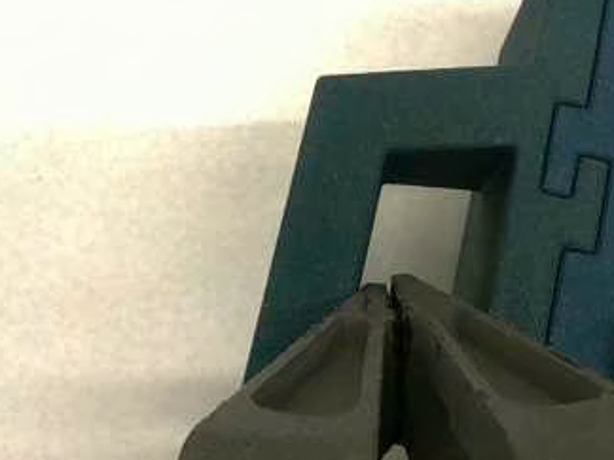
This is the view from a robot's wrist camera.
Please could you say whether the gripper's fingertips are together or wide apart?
The gripper's fingertips are together, or very nearly so.
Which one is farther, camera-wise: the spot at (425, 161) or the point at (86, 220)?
point at (86, 220)
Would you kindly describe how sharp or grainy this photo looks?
The photo looks somewhat soft and grainy, with little fine detail.
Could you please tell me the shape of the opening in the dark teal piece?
Roughly rectangular
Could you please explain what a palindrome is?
A palindrome is a word or phrase that reads the same forwards and backwards, such as "level".
